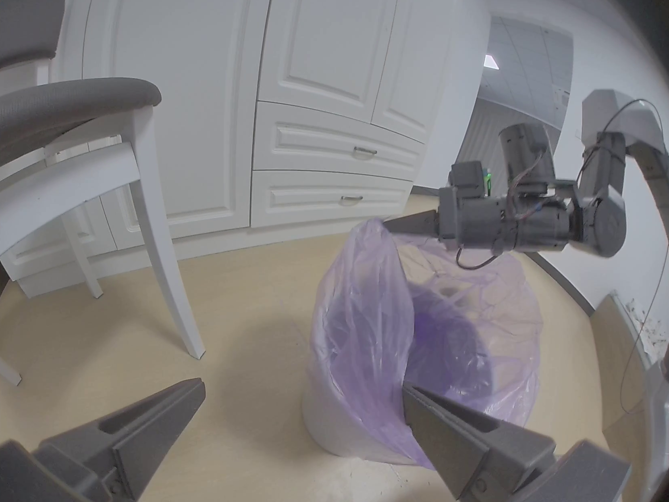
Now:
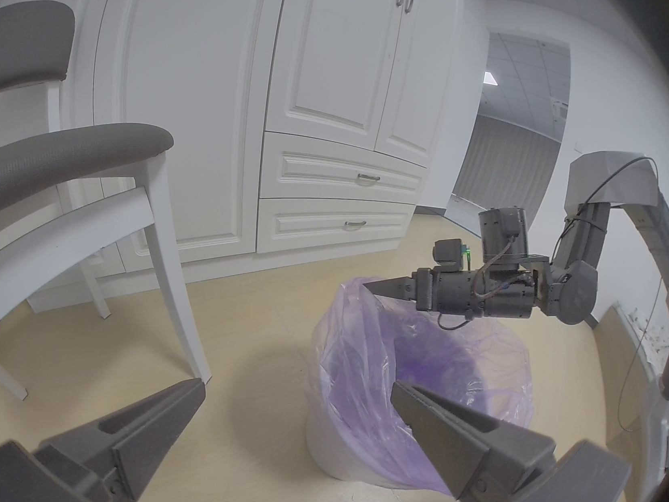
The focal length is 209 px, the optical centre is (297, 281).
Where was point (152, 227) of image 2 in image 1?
[138, 183]
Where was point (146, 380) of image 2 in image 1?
[138, 357]
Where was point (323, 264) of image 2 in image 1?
[319, 240]
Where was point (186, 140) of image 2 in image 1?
[176, 109]
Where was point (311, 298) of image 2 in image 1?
[307, 272]
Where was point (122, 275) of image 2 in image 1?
[113, 254]
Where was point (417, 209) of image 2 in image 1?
[414, 188]
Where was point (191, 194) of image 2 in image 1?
[182, 166]
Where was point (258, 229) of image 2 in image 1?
[251, 202]
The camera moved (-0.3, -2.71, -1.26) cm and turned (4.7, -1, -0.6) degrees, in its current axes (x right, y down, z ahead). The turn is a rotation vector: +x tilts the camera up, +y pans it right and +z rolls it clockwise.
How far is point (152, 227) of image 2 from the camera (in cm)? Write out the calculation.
In image 1: (138, 183)
Lens distortion: too large to triangulate
Depth by eye ≈ 18.8 cm
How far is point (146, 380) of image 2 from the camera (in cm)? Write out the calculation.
In image 1: (138, 357)
Lens distortion: too large to triangulate
Depth by eye ≈ 36.4 cm
